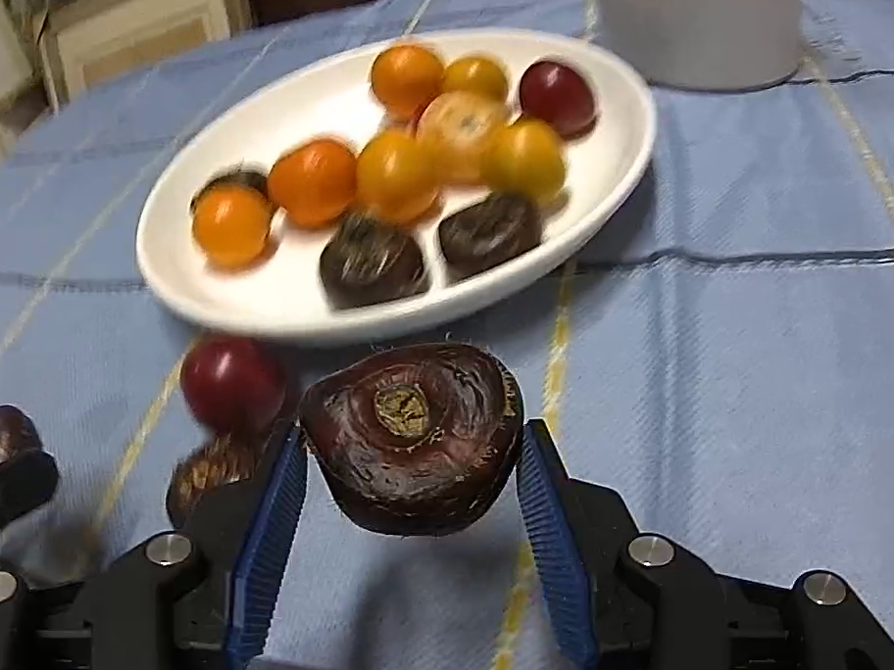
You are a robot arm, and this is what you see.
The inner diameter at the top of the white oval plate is 25 cm.
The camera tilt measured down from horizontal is 47°.
